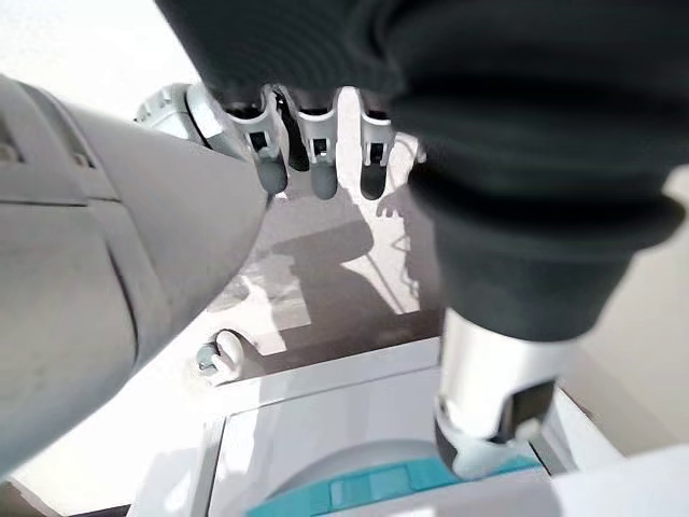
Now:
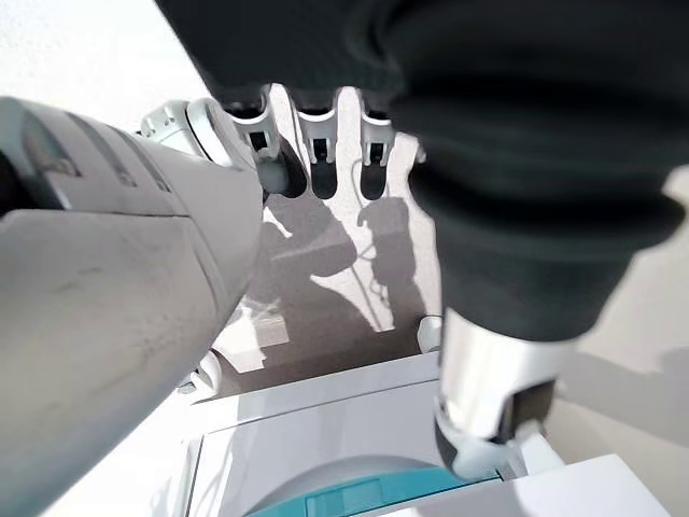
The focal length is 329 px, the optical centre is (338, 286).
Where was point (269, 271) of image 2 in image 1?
[288, 251]
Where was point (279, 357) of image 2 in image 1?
[302, 338]
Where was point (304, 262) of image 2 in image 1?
[323, 240]
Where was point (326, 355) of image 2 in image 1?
[350, 338]
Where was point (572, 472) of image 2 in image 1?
[648, 459]
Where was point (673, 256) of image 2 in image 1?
out of view
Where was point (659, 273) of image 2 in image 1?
out of view
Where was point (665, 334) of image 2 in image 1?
out of view
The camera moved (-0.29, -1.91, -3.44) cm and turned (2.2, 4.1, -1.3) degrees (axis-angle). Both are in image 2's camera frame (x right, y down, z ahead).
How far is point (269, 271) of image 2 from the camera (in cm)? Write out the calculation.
Match in image 1: (288, 251)
Lens distortion: small
Corrected for the turn = (288, 251) rotated by (-2.2, -4.1, 1.3) degrees = (264, 262)
Shift in y = 262 − 271 = -9 px, too small to triangulate
Estimated depth ≈ 73.5 cm
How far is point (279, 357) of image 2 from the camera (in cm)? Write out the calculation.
Match in image 1: (302, 338)
Lens distortion: small
Corrected for the turn = (302, 338) rotated by (-2.2, -4.1, 1.3) degrees = (276, 351)
Shift in y = 351 − 357 = -6 px, too small to triangulate
Estimated depth ≈ 81.5 cm
